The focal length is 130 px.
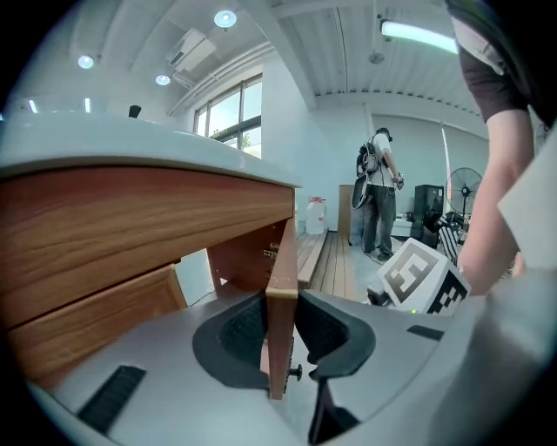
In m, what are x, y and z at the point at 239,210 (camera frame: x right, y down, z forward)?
(-0.048, -0.019, 0.156)

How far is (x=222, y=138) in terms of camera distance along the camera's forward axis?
352.4 cm

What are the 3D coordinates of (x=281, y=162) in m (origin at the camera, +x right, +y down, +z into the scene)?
(0.044, -1.380, 2.705)

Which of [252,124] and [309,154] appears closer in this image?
[309,154]

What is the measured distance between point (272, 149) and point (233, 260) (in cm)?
292.9

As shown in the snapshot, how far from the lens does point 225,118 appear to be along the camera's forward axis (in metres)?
3.41

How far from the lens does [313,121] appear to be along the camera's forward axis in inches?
89.45

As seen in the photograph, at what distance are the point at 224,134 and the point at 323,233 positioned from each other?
4.05 metres

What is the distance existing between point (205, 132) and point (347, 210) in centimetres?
520.4

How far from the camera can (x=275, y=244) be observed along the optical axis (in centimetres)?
36.2

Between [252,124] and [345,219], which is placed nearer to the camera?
[345,219]

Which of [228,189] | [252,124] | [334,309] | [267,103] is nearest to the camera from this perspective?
[334,309]

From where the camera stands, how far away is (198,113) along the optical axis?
3.91 meters

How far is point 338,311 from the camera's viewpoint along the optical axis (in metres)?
0.07

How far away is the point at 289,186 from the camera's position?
0.29 metres

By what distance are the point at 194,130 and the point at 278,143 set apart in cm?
412.4

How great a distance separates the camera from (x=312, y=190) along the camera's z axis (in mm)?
2557

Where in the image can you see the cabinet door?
[283, 262]
